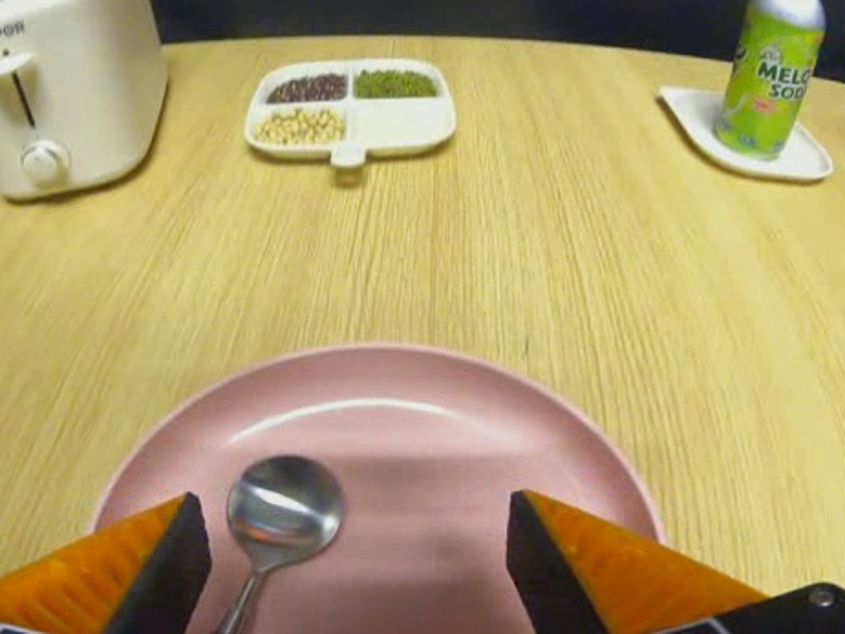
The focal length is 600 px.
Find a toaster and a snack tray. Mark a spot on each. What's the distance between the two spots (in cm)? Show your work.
Toaster: at (53, 75), depth ≈ 34.2 cm
Snack tray: at (350, 108), depth ≈ 46.6 cm
Offset in the image plane ≈ 19.5 cm
Depth offset = 46.6 − 34.2 = 12.4 cm
Straight-line distance = √(offset in the image plane² + depth offset²) = √(19.5² + 12.4²) = 23.1 cm
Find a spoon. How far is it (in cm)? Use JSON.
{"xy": [266, 556], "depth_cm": 19.5}
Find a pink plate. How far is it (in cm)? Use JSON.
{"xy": [436, 443], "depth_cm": 23.6}
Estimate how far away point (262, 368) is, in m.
0.24
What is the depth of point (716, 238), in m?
0.35
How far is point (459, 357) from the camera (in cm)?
24.4
